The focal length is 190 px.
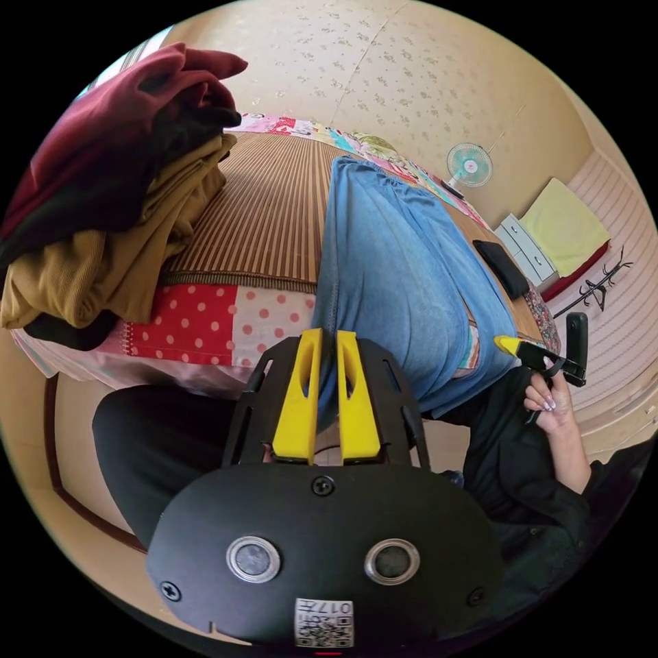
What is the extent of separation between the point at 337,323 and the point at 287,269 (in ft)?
0.25

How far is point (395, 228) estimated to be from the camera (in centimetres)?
32.4

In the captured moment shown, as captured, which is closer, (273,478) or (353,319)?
(273,478)

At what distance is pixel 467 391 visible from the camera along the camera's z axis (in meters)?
0.38

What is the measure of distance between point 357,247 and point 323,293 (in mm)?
109

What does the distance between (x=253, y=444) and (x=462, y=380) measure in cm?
39.9

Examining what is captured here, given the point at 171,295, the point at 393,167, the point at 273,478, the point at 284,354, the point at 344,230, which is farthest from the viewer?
the point at 393,167

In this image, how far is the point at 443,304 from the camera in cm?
26.4

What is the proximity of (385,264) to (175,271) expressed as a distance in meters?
0.26

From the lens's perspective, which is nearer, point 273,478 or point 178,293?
point 273,478

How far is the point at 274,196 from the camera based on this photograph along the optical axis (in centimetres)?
24.8

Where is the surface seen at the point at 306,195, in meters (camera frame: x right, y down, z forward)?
(-0.043, -0.239, 0.277)

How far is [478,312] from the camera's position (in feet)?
1.01

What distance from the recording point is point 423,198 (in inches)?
20.76

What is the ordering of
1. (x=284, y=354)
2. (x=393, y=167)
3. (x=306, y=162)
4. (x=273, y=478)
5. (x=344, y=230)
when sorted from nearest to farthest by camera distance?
(x=273, y=478), (x=284, y=354), (x=344, y=230), (x=306, y=162), (x=393, y=167)

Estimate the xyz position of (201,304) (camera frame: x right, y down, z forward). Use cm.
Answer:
(-11.7, -2.8, 15.0)

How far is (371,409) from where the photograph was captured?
0.248ft

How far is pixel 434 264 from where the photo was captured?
0.31 metres

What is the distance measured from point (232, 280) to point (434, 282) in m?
0.29

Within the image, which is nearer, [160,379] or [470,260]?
[160,379]

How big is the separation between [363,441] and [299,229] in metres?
0.24

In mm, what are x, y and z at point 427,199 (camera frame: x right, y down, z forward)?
(344, -486, 537)

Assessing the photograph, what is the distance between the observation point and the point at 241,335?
161mm
